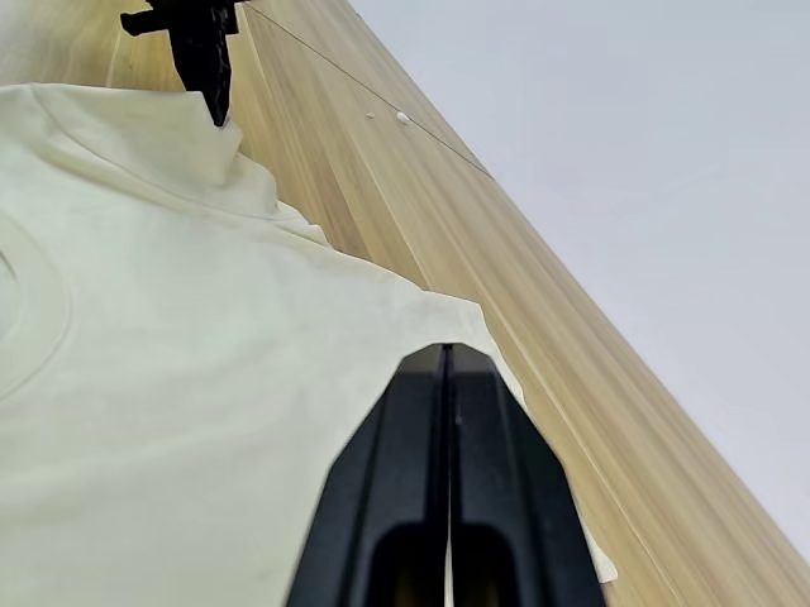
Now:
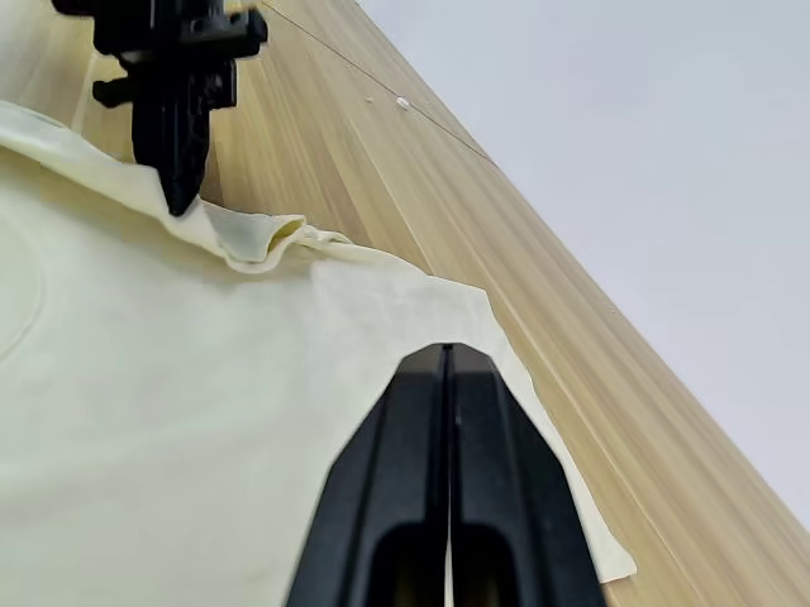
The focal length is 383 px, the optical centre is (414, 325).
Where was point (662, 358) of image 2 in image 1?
[649, 371]
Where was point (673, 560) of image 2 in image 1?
[655, 568]
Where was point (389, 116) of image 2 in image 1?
[389, 131]
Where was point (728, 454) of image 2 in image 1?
[711, 466]
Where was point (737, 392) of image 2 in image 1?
[721, 405]
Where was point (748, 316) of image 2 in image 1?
[732, 332]
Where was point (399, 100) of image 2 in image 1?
[399, 115]
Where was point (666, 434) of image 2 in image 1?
[651, 446]
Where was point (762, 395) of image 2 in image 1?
[745, 408]
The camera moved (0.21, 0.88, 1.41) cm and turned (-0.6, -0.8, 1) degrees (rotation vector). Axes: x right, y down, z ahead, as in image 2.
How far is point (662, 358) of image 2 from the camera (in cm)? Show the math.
In image 1: (649, 371)
Lens distortion: small
Corrected for the turn = (649, 371) rotated by (0.6, 0.8, -1) degrees = (657, 363)
Shift in x = 657 - 662 = -5 px, too small to triangulate
Estimated depth: about 58.1 cm
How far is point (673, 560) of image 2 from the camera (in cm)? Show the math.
In image 1: (655, 568)
Lens distortion: small
Corrected for the turn = (655, 568) rotated by (0.6, 0.8, -1) degrees = (665, 560)
Shift in x = 665 - 673 = -8 px, too small to triangulate
Estimated depth: about 31.3 cm
